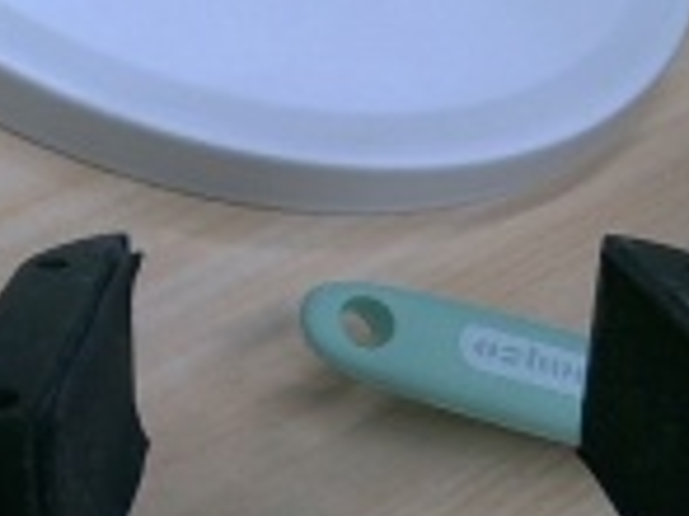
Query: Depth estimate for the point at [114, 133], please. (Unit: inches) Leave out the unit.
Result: 6.0
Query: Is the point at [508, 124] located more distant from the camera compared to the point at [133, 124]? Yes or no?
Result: Yes.
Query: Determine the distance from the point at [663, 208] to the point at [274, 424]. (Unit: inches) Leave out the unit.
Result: 3.8
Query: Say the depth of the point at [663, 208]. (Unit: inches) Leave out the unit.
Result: 7.9
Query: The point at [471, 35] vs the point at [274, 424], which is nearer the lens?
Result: point at [274, 424]
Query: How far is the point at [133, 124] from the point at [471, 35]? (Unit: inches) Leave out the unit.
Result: 2.8
